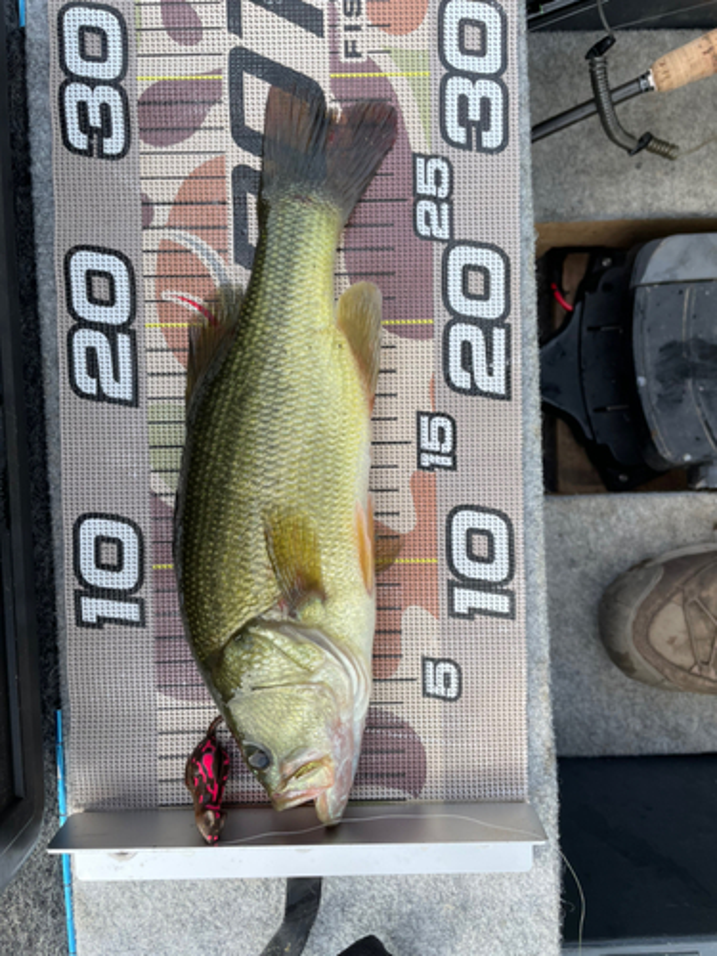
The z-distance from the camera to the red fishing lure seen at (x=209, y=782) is 40.6 cm.
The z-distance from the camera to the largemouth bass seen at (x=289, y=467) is 36.9 cm.
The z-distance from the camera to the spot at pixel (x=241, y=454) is 36.9 cm.
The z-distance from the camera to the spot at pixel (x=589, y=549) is 50.5 cm.
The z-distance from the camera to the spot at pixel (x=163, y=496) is 43.0 cm.
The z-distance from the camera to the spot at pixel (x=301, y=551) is 36.7 cm.
